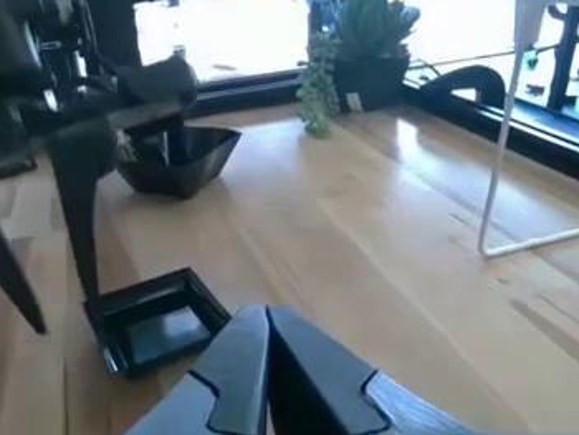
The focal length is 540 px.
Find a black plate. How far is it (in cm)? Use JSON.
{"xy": [161, 316], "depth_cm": 28.3}
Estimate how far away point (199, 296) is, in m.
0.28
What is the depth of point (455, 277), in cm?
30.0
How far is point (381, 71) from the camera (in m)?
0.55
